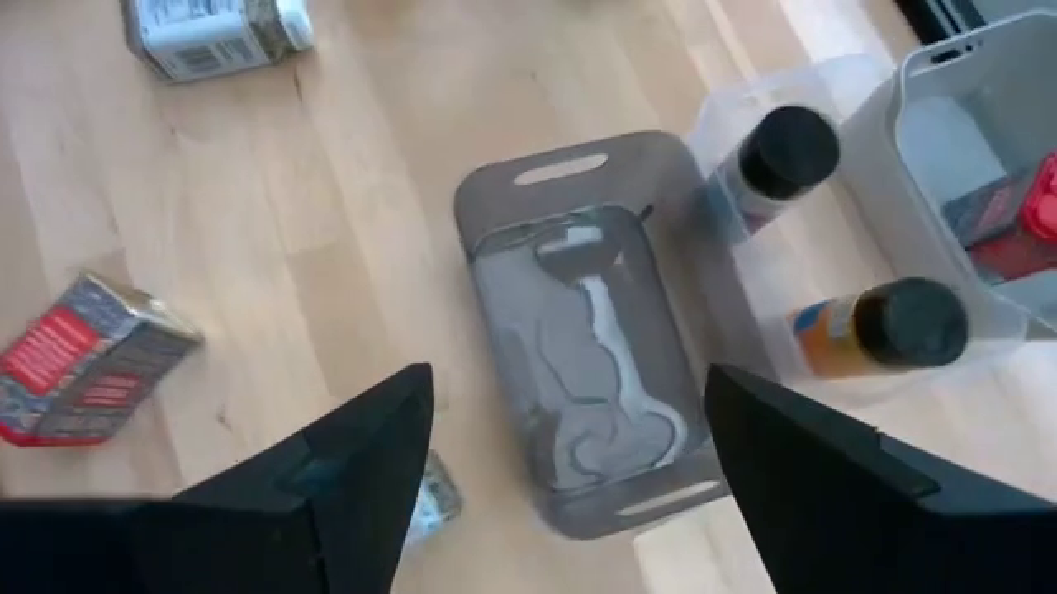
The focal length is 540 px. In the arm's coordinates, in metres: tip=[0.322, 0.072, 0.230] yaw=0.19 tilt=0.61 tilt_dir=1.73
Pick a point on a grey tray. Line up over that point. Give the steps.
Grey tray: at (577, 182)
Where the gripper would land: (533, 420)
Error right in the picture ~ 0.026 m
Error up in the picture ~ 0.144 m
Picture right, in the arm's axes = (cos(yaw), sin(yaw)) = (cos(0.19), sin(0.19)) = (0.982, 0.189)
Picture up, in the arm's axes = (-sin(yaw), cos(yaw)) = (-0.189, 0.982)
Move = error right * picture right + error up * picture up = 0.026 * (0.982, 0.189) + 0.144 * (-0.189, 0.982) = (-0.002, 0.146) m
Goal = tip + move = (0.322, 0.072) + (-0.002, 0.146) = (0.320, 0.218) m
Distance to move = sqrt((-0.002)**2 + 0.146**2) = 0.146 m
Lined up before moving (within 0.02 m)? 0.146 >= 0.02, so no
